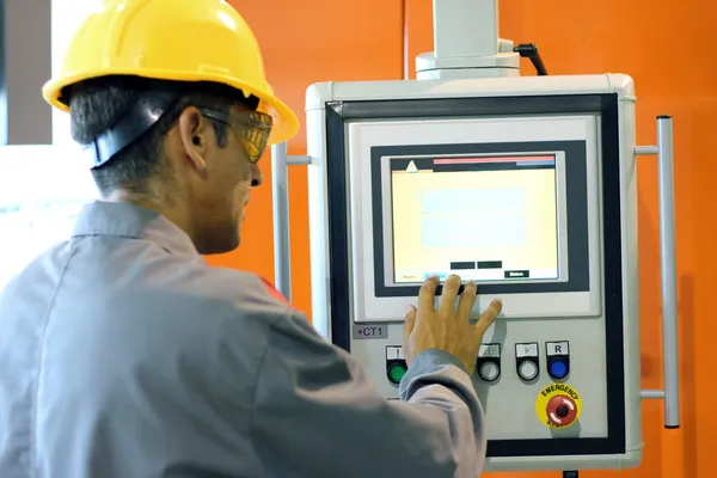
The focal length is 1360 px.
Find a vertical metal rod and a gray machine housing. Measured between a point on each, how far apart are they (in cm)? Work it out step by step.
Vertical metal rod: pixel (667, 274), depth ≈ 168.5 cm
Gray machine housing: pixel (525, 304), depth ≈ 168.1 cm
Offset in the image plane ≈ 18.0 cm
Depth offset = 168.5 − 168.1 = 0.4 cm
Straight-line distance = √(offset in the image plane² + depth offset²) = √(18.0² + 0.4²) = 18.0 cm
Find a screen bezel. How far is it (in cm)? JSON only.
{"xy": [386, 213], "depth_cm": 168.6}
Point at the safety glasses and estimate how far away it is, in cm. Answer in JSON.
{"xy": [245, 129], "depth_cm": 143.5}
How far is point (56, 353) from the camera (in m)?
1.276
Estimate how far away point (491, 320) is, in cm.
164.9
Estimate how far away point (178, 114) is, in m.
1.370
